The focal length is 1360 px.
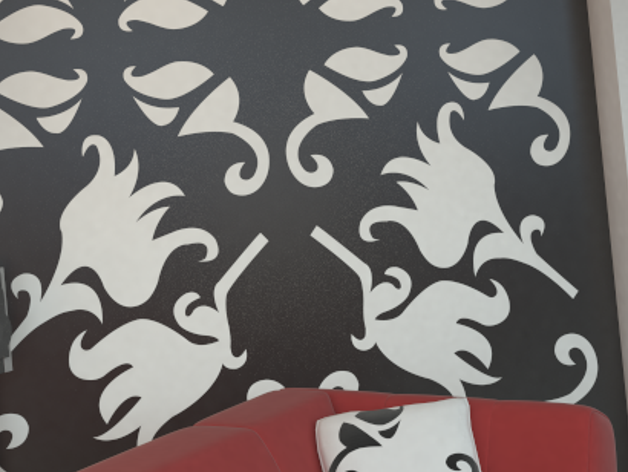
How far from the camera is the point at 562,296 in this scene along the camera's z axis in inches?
193

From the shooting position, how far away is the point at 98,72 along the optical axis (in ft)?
14.9

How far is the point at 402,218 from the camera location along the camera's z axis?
188 inches

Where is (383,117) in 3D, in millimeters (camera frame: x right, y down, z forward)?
(245, -416, 4741)

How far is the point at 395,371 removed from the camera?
15.7 feet

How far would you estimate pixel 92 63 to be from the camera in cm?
453

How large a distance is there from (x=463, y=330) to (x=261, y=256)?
772mm

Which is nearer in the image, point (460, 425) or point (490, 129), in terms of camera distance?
point (460, 425)

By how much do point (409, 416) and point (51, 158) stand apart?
66.0 inches

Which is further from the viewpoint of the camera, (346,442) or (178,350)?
(178,350)

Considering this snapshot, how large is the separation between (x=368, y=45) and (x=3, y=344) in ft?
5.17

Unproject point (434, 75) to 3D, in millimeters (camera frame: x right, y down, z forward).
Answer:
(426, -566, 4772)

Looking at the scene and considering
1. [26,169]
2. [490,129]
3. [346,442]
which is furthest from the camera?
[490,129]

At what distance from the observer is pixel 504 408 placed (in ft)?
11.6

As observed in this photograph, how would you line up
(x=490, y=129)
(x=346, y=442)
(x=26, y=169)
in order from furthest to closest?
(x=490, y=129) → (x=26, y=169) → (x=346, y=442)

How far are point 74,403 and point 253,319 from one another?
648 millimetres

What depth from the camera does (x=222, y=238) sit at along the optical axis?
465 centimetres

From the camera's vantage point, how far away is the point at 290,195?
469 centimetres

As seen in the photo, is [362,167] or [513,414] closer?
[513,414]

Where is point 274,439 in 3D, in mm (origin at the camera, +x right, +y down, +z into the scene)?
(-94, 496, 3412)

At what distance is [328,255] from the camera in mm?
4726

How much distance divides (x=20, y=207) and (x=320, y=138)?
1031mm

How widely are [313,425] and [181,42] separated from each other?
1593 millimetres
